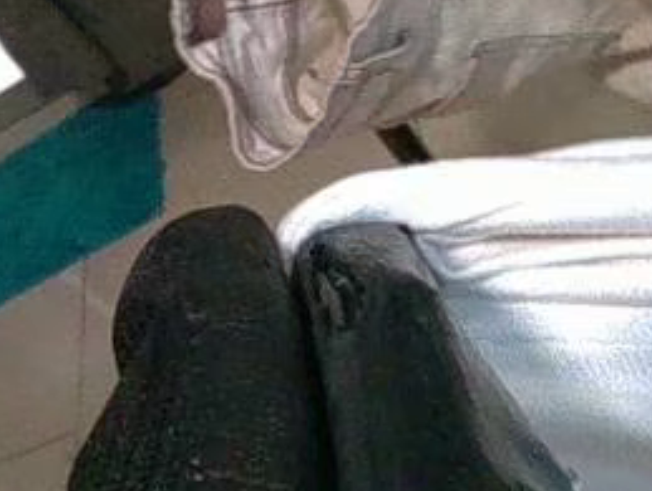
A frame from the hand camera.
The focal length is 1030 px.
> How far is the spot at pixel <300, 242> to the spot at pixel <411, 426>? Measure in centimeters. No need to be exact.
about 3 centimeters
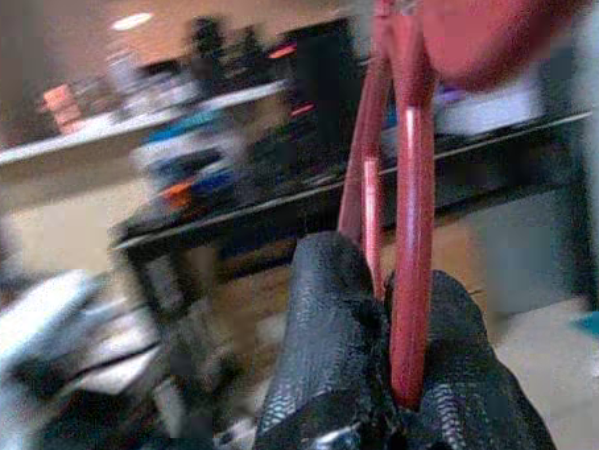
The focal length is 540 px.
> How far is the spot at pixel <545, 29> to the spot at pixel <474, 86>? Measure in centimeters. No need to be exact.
about 1 centimeter
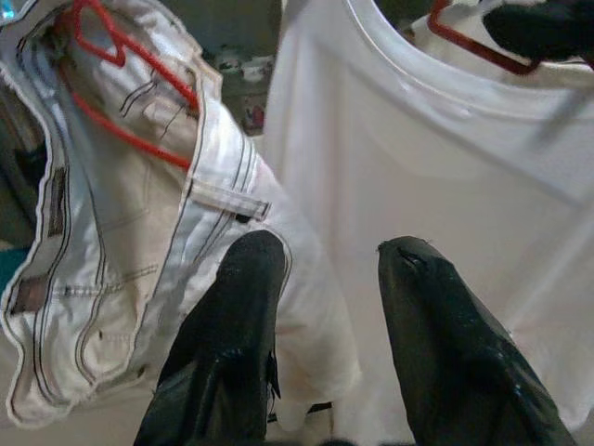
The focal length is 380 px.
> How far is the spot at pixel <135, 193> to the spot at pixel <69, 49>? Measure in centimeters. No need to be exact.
about 13 centimeters
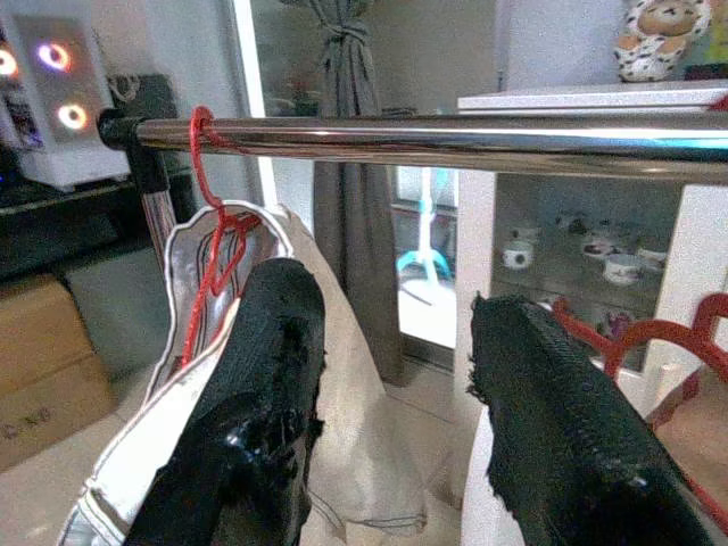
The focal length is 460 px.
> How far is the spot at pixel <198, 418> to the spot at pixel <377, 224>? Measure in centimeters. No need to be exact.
about 121 centimeters
